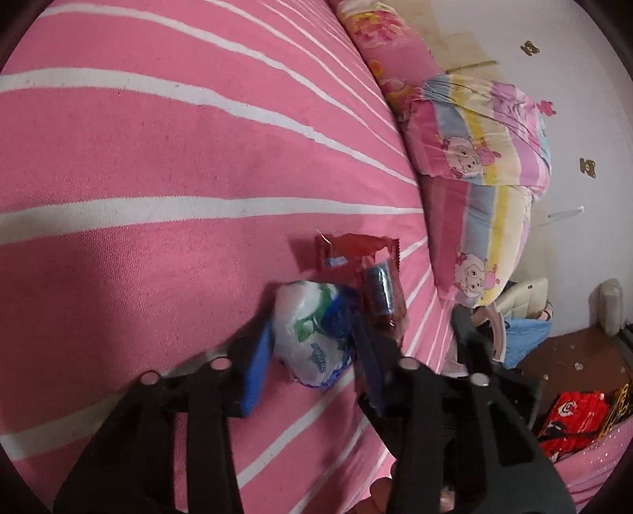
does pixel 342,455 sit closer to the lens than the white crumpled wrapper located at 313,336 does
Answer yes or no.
no
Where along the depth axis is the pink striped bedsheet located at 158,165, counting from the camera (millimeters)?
Close to 80mm.
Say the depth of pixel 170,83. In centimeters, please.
The camera is 8cm from pixel 170,83.
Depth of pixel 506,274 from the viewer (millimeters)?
About 461mm from the camera.
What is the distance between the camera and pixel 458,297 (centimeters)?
It's 51cm away.
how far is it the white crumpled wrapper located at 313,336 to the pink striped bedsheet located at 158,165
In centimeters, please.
I'd say 10cm.
